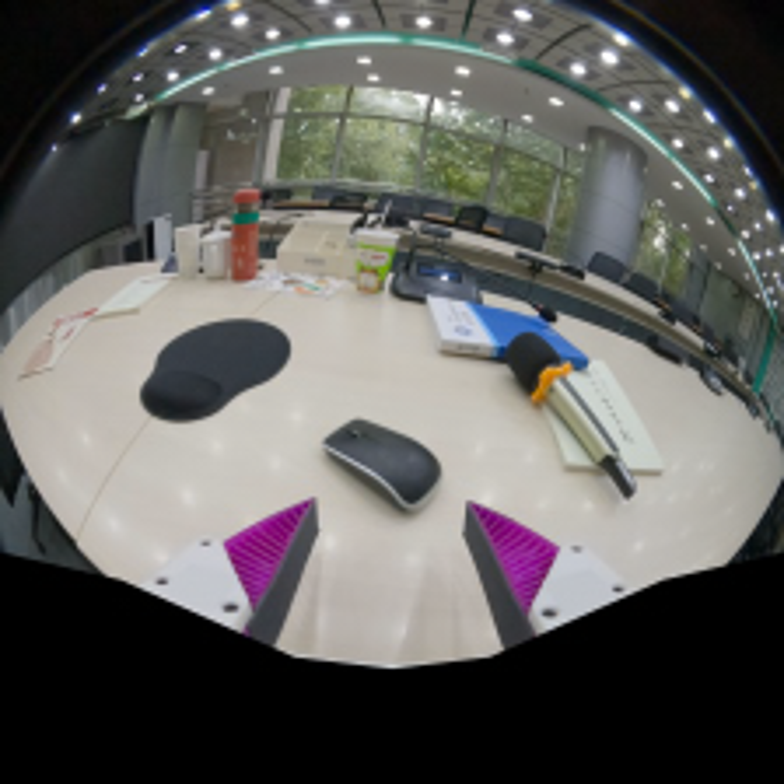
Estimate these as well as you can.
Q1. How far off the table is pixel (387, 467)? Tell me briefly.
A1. It's 2.8 centimetres up.

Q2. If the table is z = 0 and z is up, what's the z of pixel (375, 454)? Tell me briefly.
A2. It's 2.6 centimetres up.

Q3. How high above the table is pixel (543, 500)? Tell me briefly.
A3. It's 0.0 centimetres up.

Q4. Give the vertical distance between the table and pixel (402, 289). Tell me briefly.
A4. It's 2.0 centimetres up.

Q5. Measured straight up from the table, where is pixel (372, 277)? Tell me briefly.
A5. Its height is 4.5 centimetres.

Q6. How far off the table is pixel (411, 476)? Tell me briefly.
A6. Its height is 2.7 centimetres.

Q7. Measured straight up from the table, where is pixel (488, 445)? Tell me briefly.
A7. It's 0.0 centimetres up.

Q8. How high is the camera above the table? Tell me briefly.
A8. The camera is at 22.3 centimetres.

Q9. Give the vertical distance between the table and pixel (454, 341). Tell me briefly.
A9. It's 2.4 centimetres up.

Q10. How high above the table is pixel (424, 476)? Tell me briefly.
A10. Its height is 2.5 centimetres.

